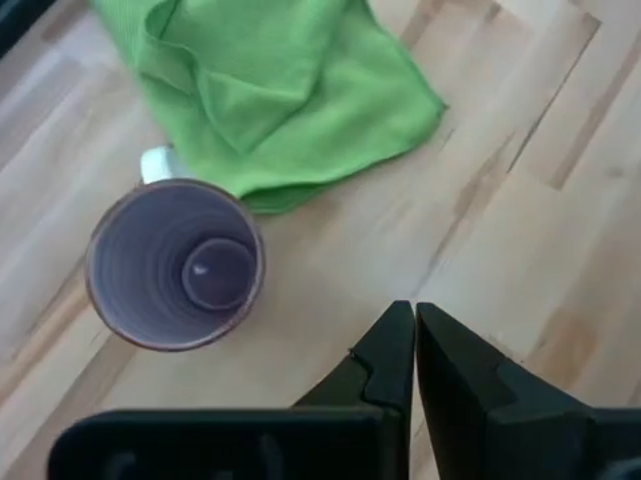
If you cut the picture in two and binned the half without the purple cup located at x=176, y=252, which half, right or left, did you bin? right
Suppose the image is mirrored across its horizontal midline. Is the purple cup located at x=176, y=252 then right or left of centre? left
